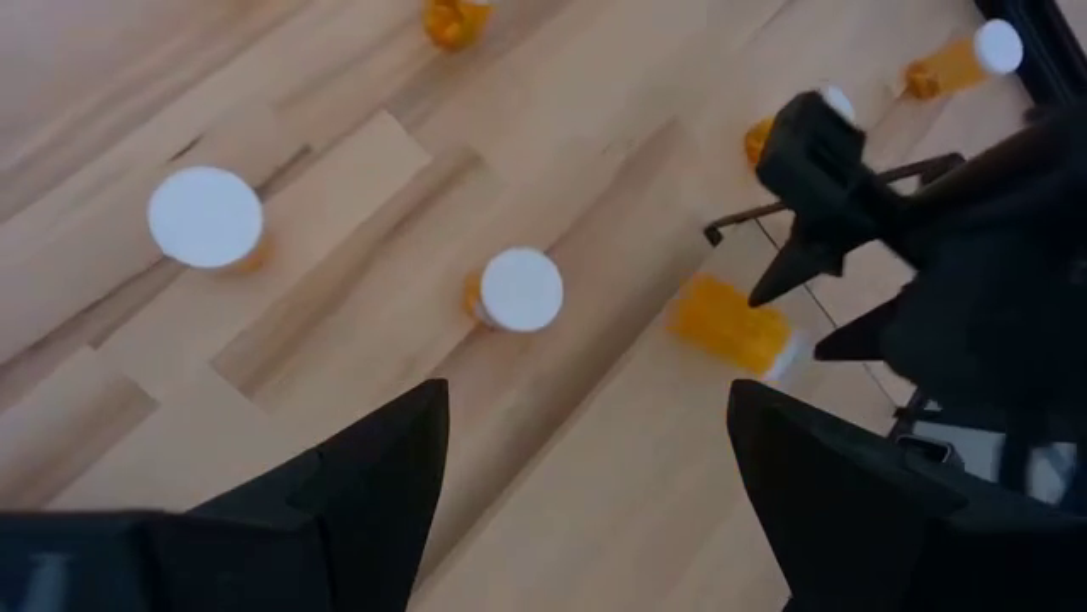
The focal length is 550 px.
If a pointer moved straight across the picture from left to right, would it pass the white-capped orange bottle located at x=982, y=56 before the white cap located at x=206, y=215?
Answer:
No.
Would a rightward swipe starting at the white-capped orange bottle located at x=982, y=56, as seen by the camera, head toward the white cap located at x=206, y=215?
Answer:
No.
With two side-by-side cameras at this spot, which would have the smaller pixel offset between views: the white-capped orange bottle located at x=982, y=56 or the white cap located at x=206, y=215?
Answer:
The white-capped orange bottle.
